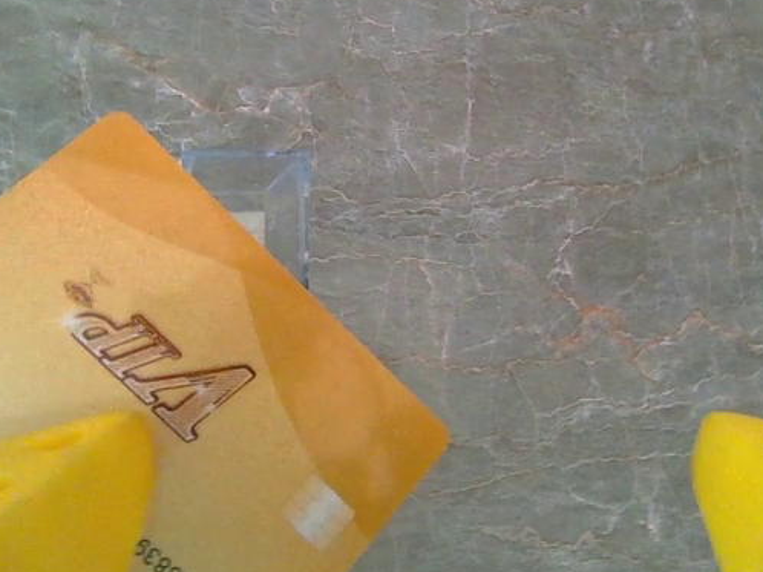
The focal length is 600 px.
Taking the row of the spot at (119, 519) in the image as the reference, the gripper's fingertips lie above it.
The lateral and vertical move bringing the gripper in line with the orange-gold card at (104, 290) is 52 mm to the left and 20 mm up.
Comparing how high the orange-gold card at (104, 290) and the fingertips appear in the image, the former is higher.
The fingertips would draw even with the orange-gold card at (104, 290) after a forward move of 13 mm.
